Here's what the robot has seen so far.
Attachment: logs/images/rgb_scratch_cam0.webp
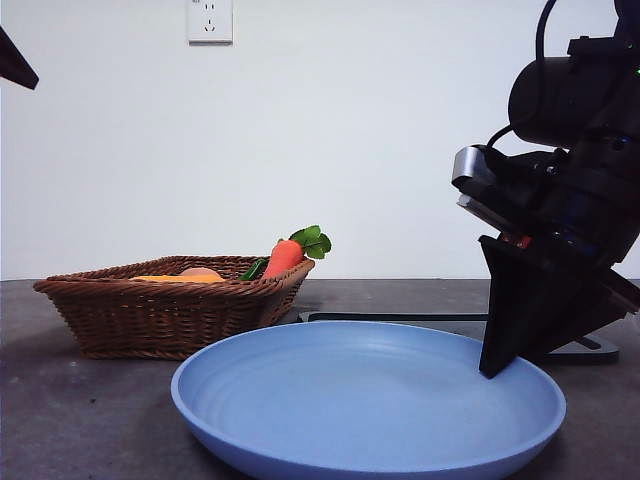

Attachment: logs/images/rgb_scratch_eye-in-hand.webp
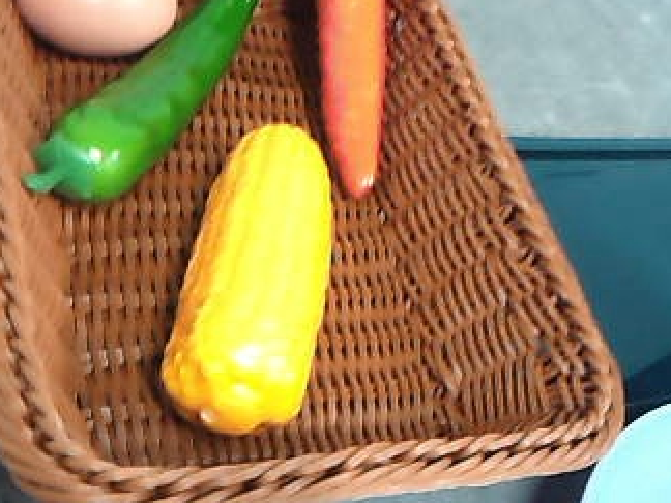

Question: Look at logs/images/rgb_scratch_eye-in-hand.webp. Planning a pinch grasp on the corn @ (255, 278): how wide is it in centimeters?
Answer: Around 4.6cm across.

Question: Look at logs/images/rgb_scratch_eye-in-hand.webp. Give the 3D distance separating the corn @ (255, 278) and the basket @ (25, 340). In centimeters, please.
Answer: They're about 7.3cm apart.

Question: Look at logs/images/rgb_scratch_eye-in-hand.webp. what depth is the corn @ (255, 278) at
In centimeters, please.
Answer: That's 29.6cm.

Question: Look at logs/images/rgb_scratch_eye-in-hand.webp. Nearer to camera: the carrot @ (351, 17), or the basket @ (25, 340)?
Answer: Closer: the basket

